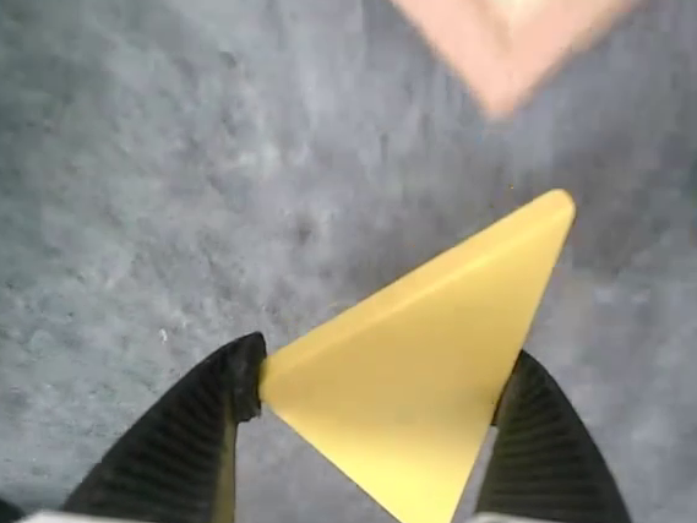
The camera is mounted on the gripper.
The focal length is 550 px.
Is distance camera to the point at <325, 53> smaller than 30 cm? Yes or no?

Yes

From the camera's point of view, which is nearer: the point at <693, 230> or the point at <678, 30>? Tell me briefly.

The point at <678, 30>, it seems.

Estimate depth: the point at <540, 5>. (Unit: centimetres) Roughly is fine. Answer in a sentence.

Its depth is about 11 cm.

At what distance from the camera does the point at <335, 36> appear? (Unit: centimetres) Roughly is fine. Tell me briefly.

Close to 11 cm.

what's the real distance the point at <693, 230> to the point at <678, 30>
(Unit: centimetres) Roughly is fine. Tell me briefly.

Somewhere around 5 cm.

